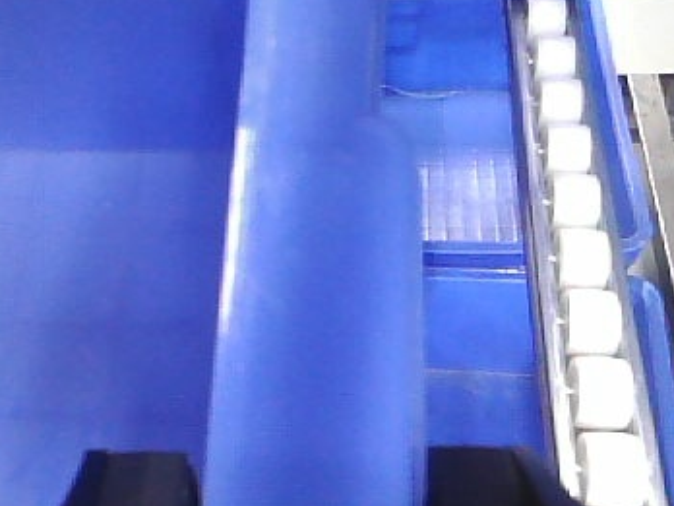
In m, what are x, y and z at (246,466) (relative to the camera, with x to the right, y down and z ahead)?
(-0.009, 0.022, 0.098)

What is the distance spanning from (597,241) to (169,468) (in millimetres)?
365

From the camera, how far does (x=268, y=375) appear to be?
0.332 ft

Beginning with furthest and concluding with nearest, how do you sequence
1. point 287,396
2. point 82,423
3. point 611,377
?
point 611,377 → point 82,423 → point 287,396

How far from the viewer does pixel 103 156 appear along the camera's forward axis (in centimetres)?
31.5

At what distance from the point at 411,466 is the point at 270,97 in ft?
0.159

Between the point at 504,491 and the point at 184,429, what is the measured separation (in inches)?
7.37

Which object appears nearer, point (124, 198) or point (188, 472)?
point (188, 472)

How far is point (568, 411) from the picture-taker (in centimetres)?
38.7

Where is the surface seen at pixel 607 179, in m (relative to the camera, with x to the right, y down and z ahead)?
(0.130, -0.036, 0.471)

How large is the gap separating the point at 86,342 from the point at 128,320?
0.014 meters

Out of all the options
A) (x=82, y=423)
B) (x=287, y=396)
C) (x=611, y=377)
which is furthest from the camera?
(x=611, y=377)

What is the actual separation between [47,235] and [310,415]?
0.733 feet

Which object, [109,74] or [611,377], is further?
[611,377]

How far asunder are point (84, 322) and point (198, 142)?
0.231 ft

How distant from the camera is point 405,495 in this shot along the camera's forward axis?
9.8 cm

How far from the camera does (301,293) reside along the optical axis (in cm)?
10.6

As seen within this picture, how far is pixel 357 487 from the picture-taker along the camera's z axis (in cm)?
9.7

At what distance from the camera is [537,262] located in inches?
17.51

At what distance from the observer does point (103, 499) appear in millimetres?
99

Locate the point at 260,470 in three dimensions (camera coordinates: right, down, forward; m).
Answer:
(-0.008, 0.022, 0.097)

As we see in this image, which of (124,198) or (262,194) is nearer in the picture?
(262,194)

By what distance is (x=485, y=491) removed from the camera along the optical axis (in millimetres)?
103
